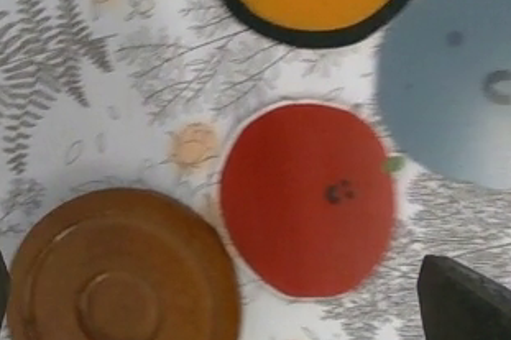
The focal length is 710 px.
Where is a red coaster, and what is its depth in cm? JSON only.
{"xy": [306, 178], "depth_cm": 30.7}
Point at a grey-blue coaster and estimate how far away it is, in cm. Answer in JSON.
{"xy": [480, 63], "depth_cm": 29.2}
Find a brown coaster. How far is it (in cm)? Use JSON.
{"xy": [127, 296], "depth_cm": 31.9}
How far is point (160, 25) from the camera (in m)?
0.310
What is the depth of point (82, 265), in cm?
31.9
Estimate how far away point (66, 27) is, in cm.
31.6
